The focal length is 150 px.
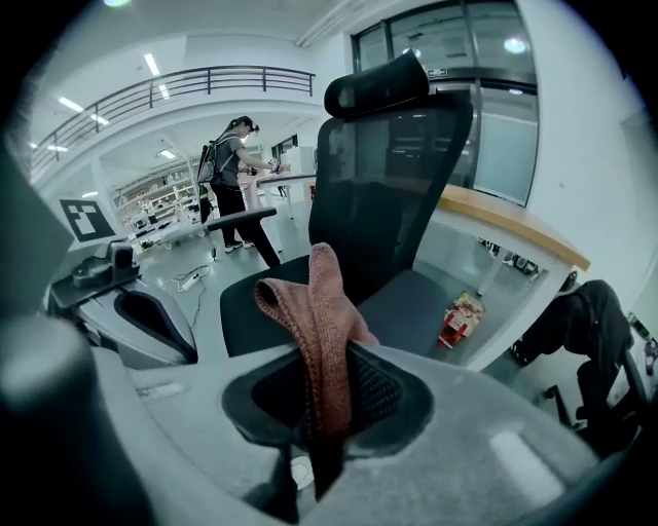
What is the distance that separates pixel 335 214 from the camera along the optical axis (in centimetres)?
50.7

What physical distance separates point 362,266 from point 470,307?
0.81 m

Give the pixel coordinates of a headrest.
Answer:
(375, 82)

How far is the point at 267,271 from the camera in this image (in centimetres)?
58.9

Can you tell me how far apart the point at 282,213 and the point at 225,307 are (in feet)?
9.59

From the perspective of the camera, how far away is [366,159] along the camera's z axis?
0.38 metres

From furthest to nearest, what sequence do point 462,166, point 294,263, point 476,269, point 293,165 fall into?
point 293,165, point 462,166, point 476,269, point 294,263

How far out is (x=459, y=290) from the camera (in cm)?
104.6

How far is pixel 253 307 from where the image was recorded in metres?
0.45

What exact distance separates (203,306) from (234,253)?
846 millimetres

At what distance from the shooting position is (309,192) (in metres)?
3.97

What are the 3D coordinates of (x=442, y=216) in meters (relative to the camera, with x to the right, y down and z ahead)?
(0.257, -0.114, 0.305)

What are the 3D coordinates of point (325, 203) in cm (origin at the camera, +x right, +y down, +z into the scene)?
(-2.0, -22.1, 53.4)

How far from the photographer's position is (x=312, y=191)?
3.95m

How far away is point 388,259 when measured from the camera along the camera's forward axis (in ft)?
1.31

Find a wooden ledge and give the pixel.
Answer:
(503, 222)

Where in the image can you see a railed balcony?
[174,88]

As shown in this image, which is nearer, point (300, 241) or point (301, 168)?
point (300, 241)

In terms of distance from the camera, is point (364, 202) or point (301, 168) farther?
point (301, 168)

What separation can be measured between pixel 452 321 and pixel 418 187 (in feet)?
2.54
